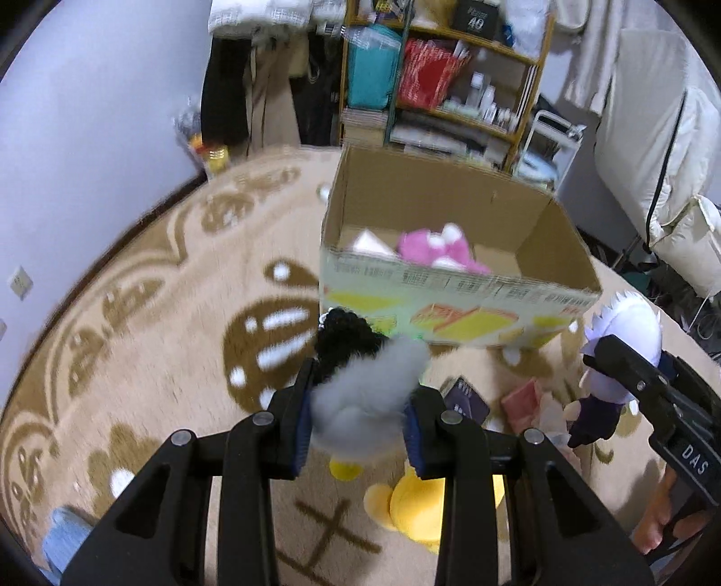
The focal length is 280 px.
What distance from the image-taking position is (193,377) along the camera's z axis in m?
0.210

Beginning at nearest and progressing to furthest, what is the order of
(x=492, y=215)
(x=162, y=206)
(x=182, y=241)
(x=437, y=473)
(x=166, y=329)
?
(x=437, y=473) → (x=166, y=329) → (x=492, y=215) → (x=182, y=241) → (x=162, y=206)

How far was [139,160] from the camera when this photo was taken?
0.722 metres

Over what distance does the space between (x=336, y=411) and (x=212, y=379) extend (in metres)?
0.180

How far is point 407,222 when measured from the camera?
1.019ft

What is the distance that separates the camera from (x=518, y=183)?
0.813 ft

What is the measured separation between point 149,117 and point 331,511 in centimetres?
121.8

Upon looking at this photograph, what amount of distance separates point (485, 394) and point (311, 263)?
219 millimetres

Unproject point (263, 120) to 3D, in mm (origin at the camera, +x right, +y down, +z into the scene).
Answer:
(-360, -677, 883)

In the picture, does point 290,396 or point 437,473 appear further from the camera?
point 290,396

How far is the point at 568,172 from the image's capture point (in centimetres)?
92.4

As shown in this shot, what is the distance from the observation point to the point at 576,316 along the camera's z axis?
0.196m

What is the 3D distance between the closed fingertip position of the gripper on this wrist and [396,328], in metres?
0.106

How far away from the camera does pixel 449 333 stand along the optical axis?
233mm

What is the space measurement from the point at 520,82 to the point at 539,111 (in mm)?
285

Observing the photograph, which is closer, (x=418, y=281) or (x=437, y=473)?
(x=437, y=473)

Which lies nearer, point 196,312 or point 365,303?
point 365,303

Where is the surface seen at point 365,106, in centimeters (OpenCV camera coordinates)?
(3.1, -68.2, 84.1)

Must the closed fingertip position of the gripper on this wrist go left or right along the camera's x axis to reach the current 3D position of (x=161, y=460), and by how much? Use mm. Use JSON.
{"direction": "left", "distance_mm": 50}

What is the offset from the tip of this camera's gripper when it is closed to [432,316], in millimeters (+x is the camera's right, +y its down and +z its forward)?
(59, -18, 79)

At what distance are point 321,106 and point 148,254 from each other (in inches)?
38.32

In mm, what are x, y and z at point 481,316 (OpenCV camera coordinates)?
(100, 18, 207)

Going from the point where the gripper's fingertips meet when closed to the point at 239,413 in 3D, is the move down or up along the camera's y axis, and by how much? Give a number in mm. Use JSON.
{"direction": "down", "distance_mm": 62}

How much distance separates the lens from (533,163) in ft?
2.577

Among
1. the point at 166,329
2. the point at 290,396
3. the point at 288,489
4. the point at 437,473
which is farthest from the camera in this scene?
the point at 166,329

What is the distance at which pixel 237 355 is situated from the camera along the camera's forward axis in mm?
227

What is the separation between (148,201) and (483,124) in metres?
1.338
